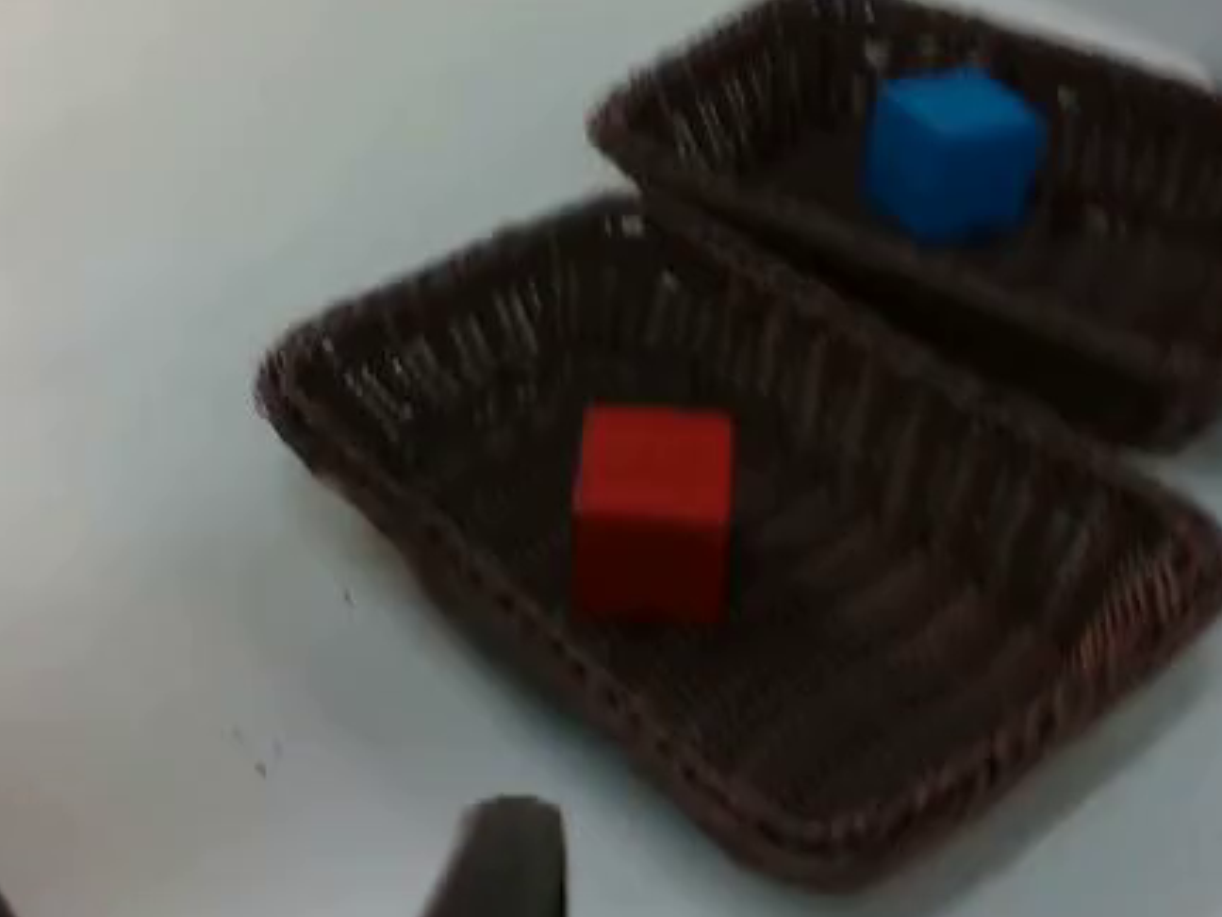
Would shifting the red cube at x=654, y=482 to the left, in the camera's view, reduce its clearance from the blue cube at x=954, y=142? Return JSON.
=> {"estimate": "no"}
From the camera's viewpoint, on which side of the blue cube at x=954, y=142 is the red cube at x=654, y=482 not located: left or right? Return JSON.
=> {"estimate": "right"}
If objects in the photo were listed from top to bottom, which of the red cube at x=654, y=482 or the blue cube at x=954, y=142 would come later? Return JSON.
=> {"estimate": "the red cube"}
